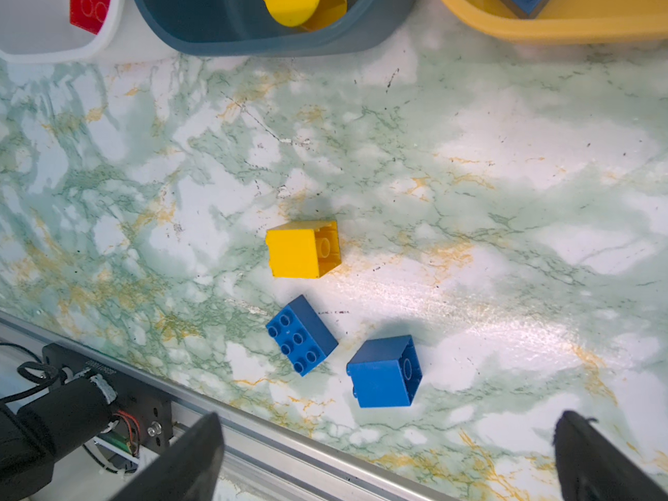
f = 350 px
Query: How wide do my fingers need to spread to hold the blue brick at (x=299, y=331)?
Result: about 37 millimetres
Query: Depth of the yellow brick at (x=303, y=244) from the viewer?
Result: about 230 millimetres
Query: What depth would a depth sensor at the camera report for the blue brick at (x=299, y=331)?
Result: about 260 millimetres
